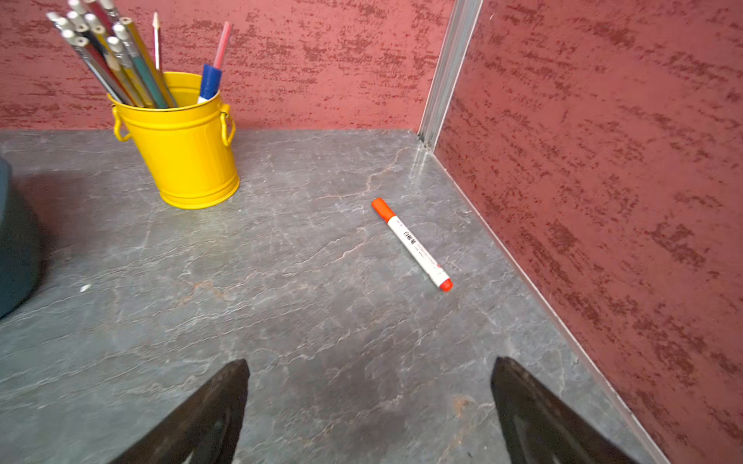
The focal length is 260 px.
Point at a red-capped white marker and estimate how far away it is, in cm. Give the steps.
Pixel: (412, 244)
Edges: (374, 200), (450, 290)
Apparent size = √((450 − 374)² + (290 − 200)²) = 118 px
True size ≈ 14.5 cm
Distance from the camera = focal length × true size / apparent size = 260 × 14.5 / 118 = 31.9 cm
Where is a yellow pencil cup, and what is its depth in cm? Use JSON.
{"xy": [189, 153], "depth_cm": 27.5}
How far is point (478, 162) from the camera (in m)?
0.46
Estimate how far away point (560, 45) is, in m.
0.31
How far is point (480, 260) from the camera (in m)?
0.33
